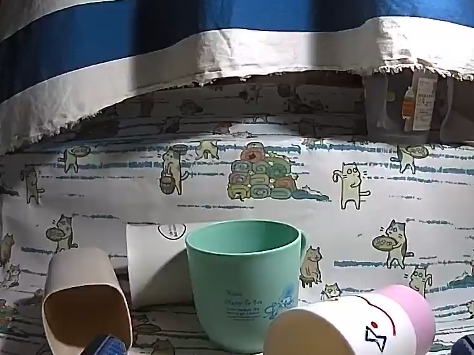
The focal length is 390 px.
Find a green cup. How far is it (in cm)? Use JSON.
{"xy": [245, 264], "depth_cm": 26.2}
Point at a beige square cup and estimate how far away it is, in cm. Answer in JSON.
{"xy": [83, 298], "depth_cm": 31.6}
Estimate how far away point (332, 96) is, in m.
0.550
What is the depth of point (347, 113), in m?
0.547
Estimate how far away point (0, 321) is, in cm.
30.2
